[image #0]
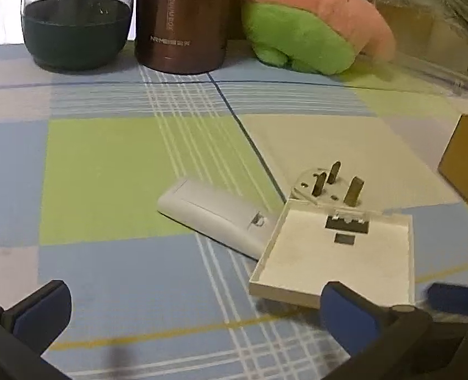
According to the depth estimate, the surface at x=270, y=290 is 209 mm from the camera.
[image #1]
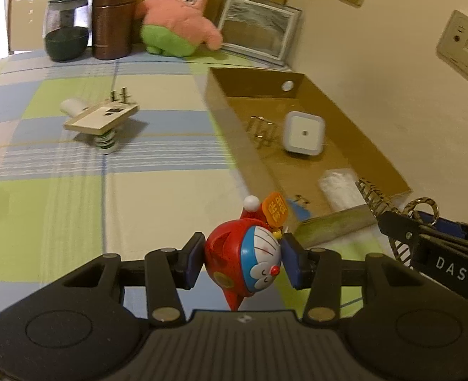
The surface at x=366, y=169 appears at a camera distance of 406 mm.
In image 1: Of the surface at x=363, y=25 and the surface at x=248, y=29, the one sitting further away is the surface at x=248, y=29.
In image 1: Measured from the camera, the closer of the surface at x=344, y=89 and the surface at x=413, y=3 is the surface at x=413, y=3.
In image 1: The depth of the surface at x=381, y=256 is 92 mm.
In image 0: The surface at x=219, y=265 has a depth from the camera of 248 mm.
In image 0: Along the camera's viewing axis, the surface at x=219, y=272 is 244 mm out.
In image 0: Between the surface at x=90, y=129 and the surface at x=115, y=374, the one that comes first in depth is the surface at x=115, y=374.
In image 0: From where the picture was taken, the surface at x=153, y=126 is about 356 mm away.
